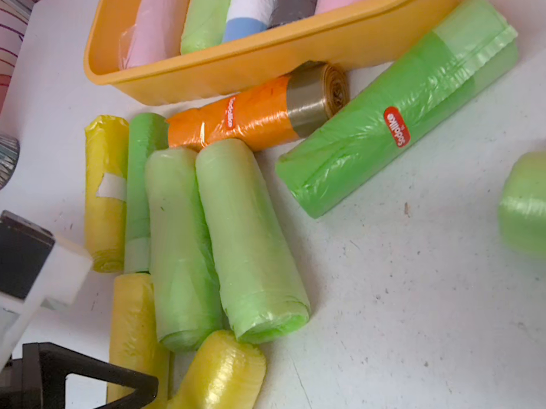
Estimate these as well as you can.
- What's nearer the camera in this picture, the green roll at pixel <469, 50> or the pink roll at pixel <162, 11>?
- The green roll is the nearer one.
